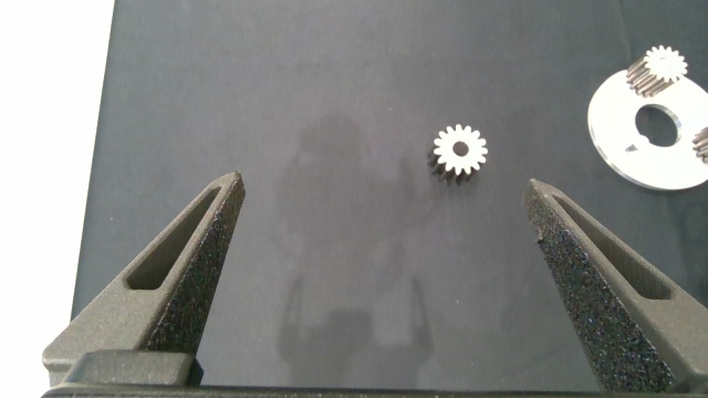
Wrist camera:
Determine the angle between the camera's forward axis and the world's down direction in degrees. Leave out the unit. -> 15
